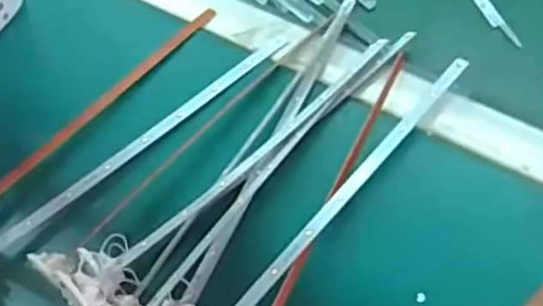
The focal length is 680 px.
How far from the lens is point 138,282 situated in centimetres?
42.1

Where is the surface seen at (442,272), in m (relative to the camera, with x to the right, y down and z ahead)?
(0.106, 0.075, 0.438)

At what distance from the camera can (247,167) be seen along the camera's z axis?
18.10 inches

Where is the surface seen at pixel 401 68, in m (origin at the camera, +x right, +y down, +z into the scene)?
(0.094, -0.061, 0.516)

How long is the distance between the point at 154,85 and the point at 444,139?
0.709ft

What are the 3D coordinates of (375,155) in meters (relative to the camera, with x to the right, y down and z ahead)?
(0.069, 0.002, 0.470)

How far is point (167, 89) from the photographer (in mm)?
522

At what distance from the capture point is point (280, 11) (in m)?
0.551

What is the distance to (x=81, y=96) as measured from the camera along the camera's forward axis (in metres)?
0.548

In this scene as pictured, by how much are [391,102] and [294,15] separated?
112 millimetres

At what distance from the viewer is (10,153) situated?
523 millimetres

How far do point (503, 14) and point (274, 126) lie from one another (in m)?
0.216

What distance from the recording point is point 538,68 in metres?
0.561

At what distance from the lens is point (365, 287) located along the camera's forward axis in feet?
1.419

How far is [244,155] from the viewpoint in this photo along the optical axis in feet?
1.539

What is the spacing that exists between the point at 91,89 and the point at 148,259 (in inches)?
7.27
